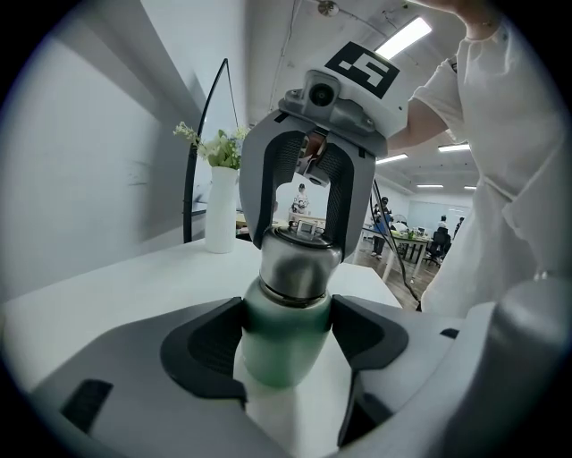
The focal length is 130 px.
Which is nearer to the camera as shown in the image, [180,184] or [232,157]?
[232,157]

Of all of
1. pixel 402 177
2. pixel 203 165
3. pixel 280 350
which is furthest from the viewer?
pixel 402 177

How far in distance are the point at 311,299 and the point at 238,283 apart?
20.5cm

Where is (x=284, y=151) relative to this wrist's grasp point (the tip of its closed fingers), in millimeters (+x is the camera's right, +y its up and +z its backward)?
(-9, 126, -5)

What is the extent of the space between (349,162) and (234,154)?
0.275 m

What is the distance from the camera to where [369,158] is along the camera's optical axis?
0.103 meters

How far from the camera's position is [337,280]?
0.313 m

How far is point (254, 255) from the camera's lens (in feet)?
1.299

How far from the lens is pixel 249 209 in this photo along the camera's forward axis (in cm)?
9.6

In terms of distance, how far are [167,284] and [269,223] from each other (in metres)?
0.251

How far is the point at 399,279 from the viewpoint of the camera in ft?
6.750

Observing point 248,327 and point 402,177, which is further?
point 402,177

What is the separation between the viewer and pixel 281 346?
0.084m

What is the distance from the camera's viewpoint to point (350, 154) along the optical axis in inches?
3.99

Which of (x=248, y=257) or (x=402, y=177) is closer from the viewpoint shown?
(x=248, y=257)

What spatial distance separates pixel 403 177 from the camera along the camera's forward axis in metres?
3.691

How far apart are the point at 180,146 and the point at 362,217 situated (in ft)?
3.714

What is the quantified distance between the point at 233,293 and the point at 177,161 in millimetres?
996

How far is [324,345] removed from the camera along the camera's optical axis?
0.140 meters

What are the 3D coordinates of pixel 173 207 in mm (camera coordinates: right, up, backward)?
(-797, 155, -797)

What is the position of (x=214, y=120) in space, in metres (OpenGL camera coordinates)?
(-0.396, 0.615, -0.584)

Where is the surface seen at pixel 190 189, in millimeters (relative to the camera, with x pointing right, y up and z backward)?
(-414, 177, -507)

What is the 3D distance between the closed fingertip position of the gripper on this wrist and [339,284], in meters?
0.236

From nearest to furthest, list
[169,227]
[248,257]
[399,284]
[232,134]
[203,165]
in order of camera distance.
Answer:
[232,134], [248,257], [203,165], [169,227], [399,284]

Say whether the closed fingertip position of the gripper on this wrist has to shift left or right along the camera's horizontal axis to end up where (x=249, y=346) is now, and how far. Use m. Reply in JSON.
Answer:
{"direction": "left", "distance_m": 0.039}

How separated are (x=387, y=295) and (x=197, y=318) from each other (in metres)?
0.358

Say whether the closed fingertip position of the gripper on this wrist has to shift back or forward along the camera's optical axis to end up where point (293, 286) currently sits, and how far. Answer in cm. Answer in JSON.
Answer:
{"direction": "back", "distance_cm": 2.2}
